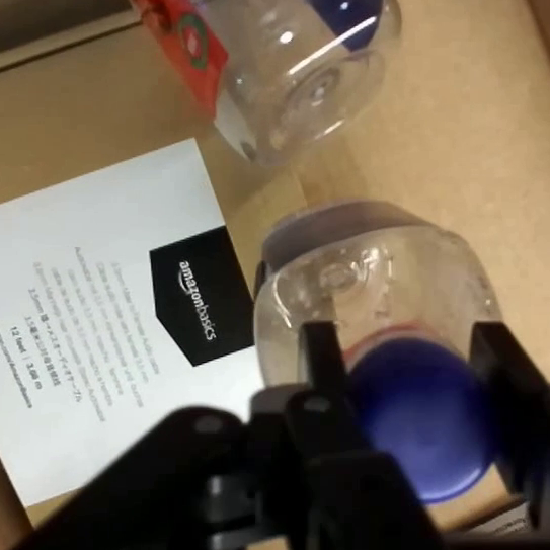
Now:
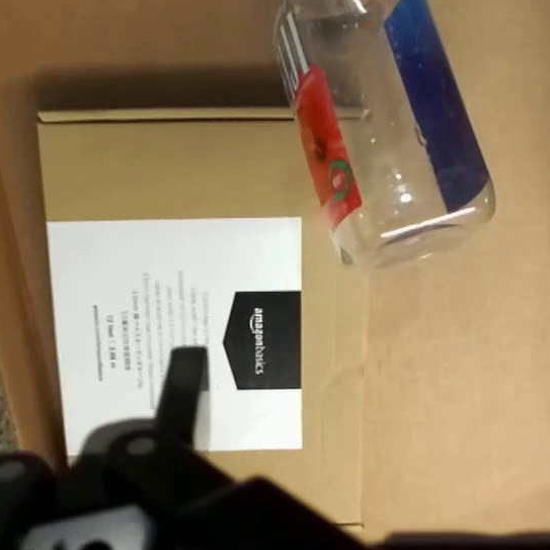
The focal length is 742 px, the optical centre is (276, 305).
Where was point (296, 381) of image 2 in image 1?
[251, 335]
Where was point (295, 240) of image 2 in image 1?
[196, 167]
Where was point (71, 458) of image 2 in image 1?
[29, 509]
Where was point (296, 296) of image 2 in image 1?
[221, 233]
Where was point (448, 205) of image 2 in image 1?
[334, 25]
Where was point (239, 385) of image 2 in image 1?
[193, 361]
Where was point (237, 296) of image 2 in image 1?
[153, 256]
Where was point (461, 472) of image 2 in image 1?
hidden
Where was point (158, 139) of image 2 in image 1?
out of view
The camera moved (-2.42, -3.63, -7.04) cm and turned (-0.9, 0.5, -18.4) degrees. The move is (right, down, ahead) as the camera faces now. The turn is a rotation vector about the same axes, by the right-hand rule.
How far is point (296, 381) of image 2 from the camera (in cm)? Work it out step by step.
Match in image 1: (251, 335)
Lens distortion: small
Without the rotation = (251, 335) rotated by (0.9, -0.5, 18.4) degrees = (238, 313)
Shift in y = 313 - 381 = -68 px
Pixels from centre = 313 - 305 = 8 px
Depth = (focal length * move down - pixels from centre * move ahead) / shift = (742 * (-3.63) - 8 * (-7.04)) / (-68) = (-2693.46 - (-56.32)) / (-68) = -2637.14 / (-68) = 38.8 cm
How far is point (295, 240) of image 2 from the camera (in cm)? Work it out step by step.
Match in image 1: (196, 167)
Lens distortion: small
Without the rotation = (196, 167) rotated by (0.9, -0.5, 18.4) degrees = (239, 136)
Shift in y = 136 - 240 = -104 px
Pixels from centre = 136 - 305 = -169 px
Depth = (focal length * move down - pixels from centre * move ahead) / shift = (742 * (-3.63) - (-169) * (-7.04)) / (-104) = (-2693.46 - 1189.76) / (-104) = -3883.22 / (-104) = 37.3 cm
